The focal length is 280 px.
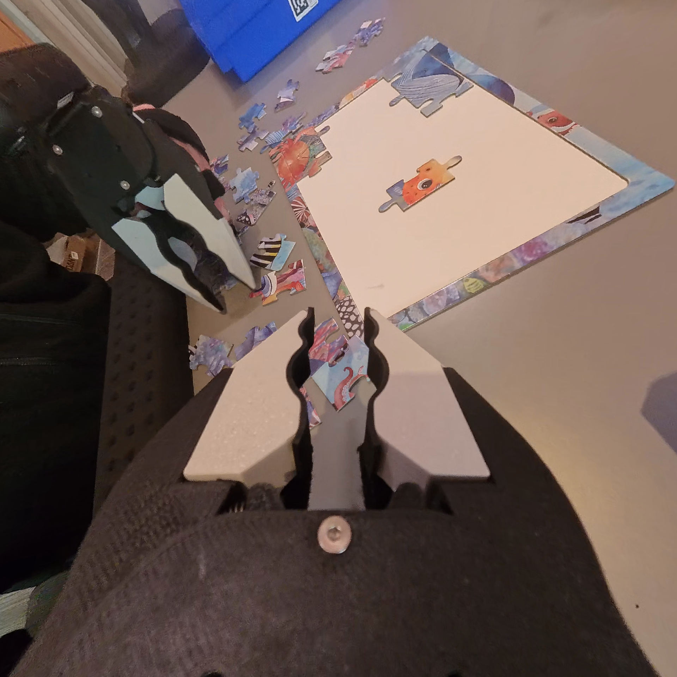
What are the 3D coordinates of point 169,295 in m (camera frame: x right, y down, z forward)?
(-0.181, -0.046, 0.305)

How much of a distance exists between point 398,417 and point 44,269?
0.424 metres

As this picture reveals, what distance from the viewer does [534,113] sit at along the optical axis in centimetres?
22.2

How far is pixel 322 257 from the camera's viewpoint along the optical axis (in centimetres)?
25.7

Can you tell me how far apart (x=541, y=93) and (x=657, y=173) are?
115 millimetres

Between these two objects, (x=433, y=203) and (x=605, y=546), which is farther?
(x=433, y=203)

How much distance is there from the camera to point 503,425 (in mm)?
75

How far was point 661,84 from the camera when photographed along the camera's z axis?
192 mm

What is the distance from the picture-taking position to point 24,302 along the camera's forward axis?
282 mm

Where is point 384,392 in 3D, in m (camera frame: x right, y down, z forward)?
(0.014, 0.016, 0.084)

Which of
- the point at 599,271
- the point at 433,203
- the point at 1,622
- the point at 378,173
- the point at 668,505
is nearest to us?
the point at 668,505

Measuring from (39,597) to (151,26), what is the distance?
2595mm

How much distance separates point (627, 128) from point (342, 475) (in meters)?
0.297

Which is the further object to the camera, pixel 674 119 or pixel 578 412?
pixel 674 119

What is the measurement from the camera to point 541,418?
15.2 centimetres

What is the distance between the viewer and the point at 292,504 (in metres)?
0.187

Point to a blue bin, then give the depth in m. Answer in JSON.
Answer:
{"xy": [256, 33], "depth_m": 0.417}

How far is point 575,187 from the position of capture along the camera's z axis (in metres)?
0.189
